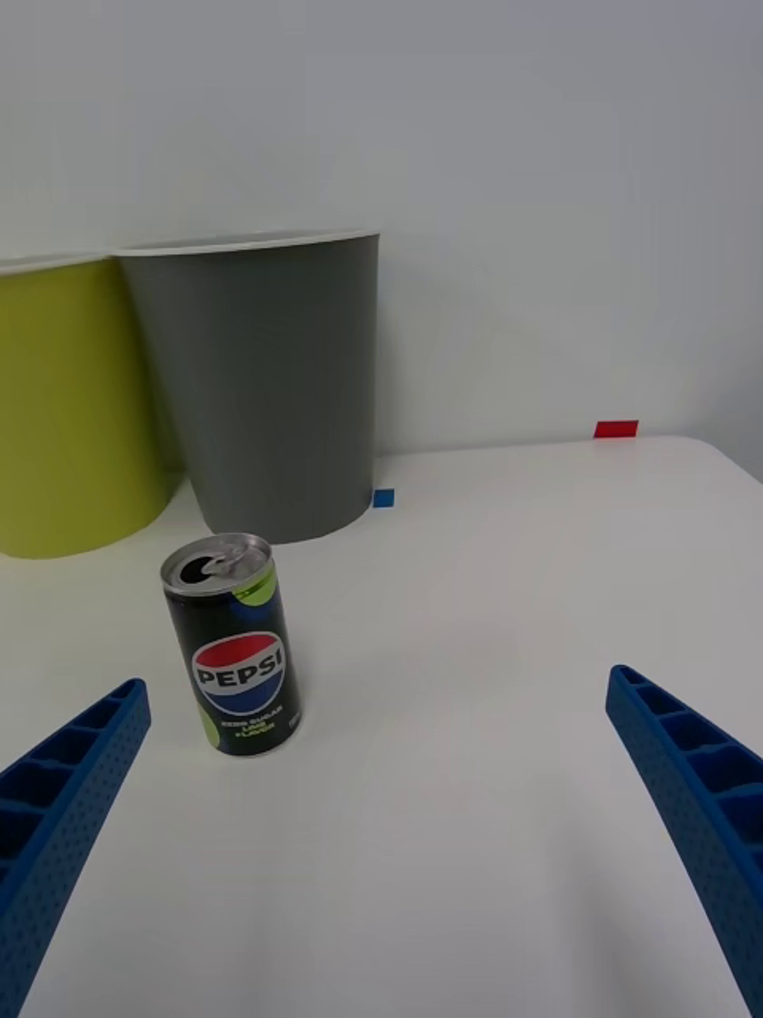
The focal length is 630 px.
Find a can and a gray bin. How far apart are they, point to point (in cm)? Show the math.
Can: at (226, 610), depth: about 27.5 cm
Gray bin: at (266, 376), depth: about 44.2 cm
Gap across the image: about 14.0 cm
Depth gap = 44.2 - 27.5 = 16.7 cm
Straight-line distance = sqrt(gap across the image^2 + depth gap^2) = sqrt(14.0^2 + 16.7^2) = 21.8 cm
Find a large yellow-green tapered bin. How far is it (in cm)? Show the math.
Pixel: (78, 433)
Opposite edges: (83, 256), (83, 551)
Apparent size = 551 - 256 = 295 px
Physical size: about 23.5 cm
Distance from the camera = focal length * physical size / apparent size = 630 * 23.5 / 295 = 50.2 cm
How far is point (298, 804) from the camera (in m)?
0.290
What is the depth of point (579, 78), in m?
0.510
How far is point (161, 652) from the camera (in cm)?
39.9
